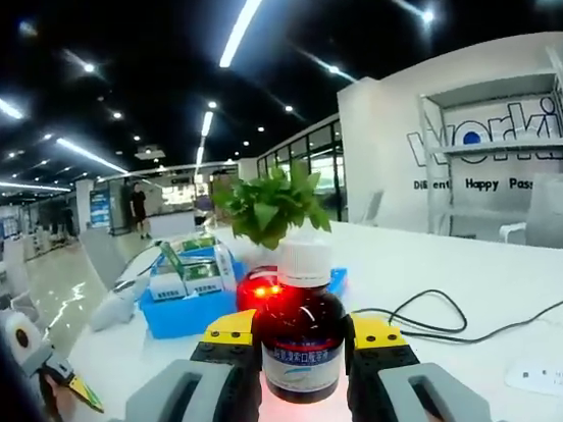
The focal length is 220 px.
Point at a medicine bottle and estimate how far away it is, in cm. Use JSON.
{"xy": [300, 333], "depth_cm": 8.4}
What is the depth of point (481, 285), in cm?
33.5
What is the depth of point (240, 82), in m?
2.82
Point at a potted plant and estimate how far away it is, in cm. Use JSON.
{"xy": [273, 203], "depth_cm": 60.8}
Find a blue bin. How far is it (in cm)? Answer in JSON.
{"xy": [175, 318], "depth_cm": 28.3}
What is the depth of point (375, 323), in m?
0.09
